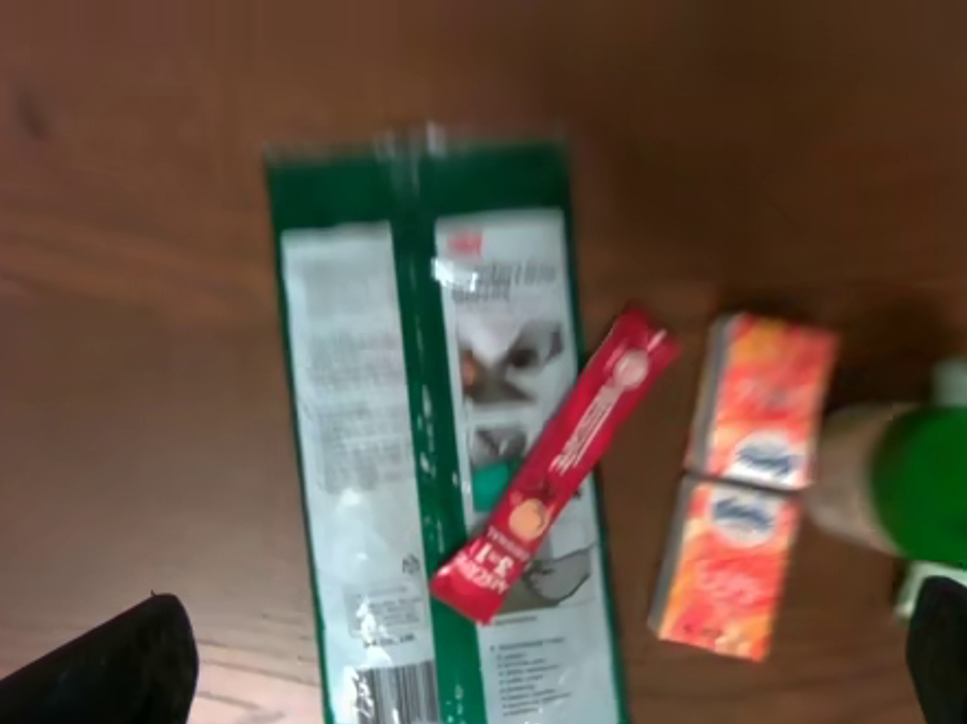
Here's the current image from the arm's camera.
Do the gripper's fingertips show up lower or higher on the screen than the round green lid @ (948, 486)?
In the 2D image, the gripper's fingertips appear lower than the round green lid @ (948, 486).
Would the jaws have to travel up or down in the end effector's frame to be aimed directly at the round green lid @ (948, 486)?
For pointing at the round green lid @ (948, 486), the required vertical shift in the gripper's own frame is down.
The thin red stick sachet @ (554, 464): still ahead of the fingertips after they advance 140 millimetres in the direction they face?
yes
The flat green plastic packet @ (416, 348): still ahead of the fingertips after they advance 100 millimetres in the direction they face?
yes
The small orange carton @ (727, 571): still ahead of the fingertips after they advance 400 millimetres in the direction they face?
no
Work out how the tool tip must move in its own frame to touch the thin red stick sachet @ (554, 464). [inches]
In the end effector's own frame, reaching the thin red stick sachet @ (554, 464) takes a move of 0.3 inches to the right, 3.6 inches down and 8.1 inches forward.
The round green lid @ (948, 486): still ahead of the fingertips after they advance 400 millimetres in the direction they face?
no
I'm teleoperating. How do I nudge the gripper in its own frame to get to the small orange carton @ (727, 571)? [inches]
In the end effector's own frame, reaching the small orange carton @ (727, 571) takes a move of 3.3 inches to the right, 5.3 inches down and 7.3 inches forward.
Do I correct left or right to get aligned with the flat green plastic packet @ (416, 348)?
Left, no doubt.
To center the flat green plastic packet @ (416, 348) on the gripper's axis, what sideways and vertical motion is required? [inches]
Go 2.2 inches to the left and 1.8 inches down.
